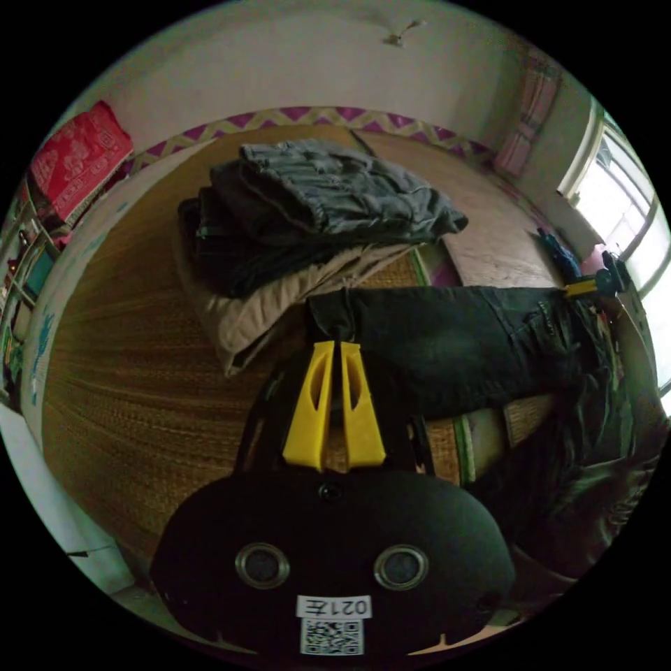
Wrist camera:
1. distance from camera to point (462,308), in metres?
0.308
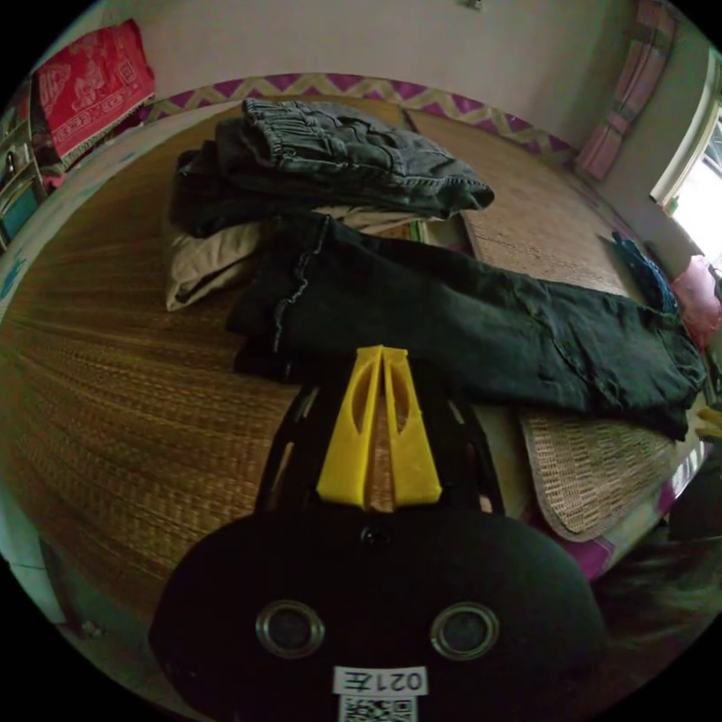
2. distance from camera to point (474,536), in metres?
0.045
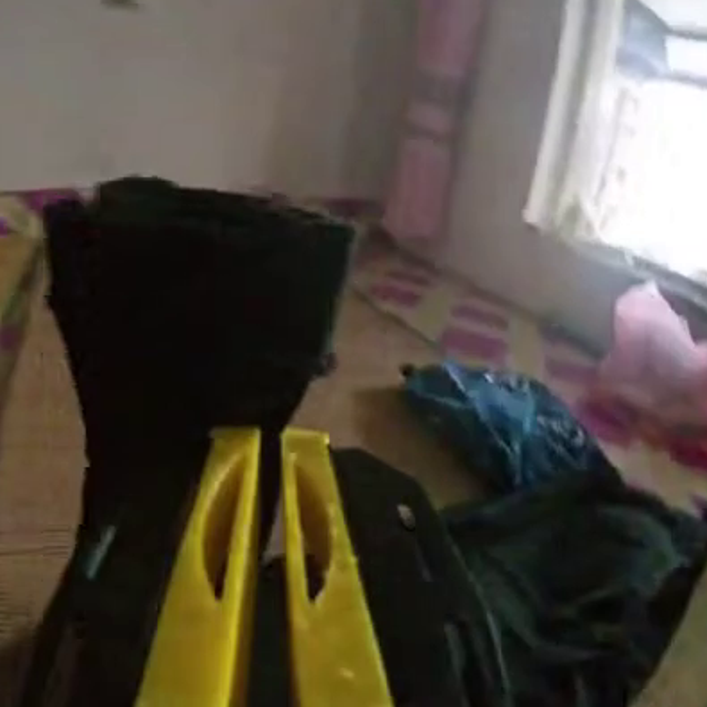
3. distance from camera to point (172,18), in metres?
1.740
